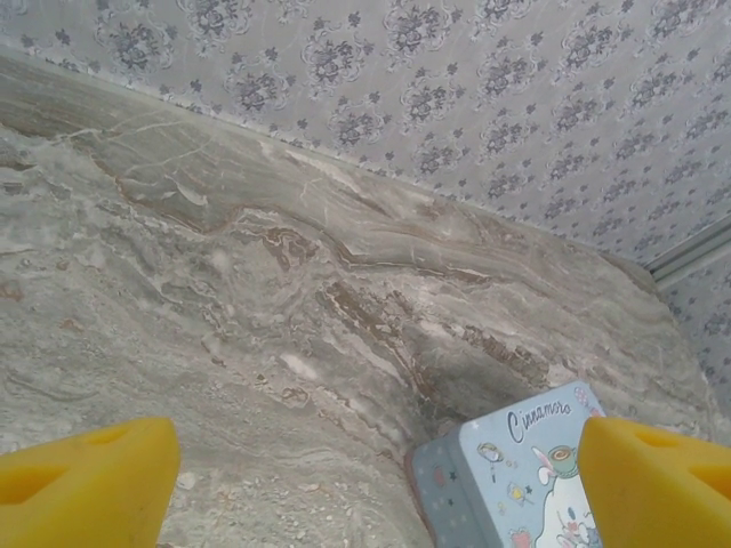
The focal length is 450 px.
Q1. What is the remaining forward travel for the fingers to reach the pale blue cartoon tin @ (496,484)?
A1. About 142 mm.

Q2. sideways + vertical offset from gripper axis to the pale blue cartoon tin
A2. 81 mm right, 185 mm down.

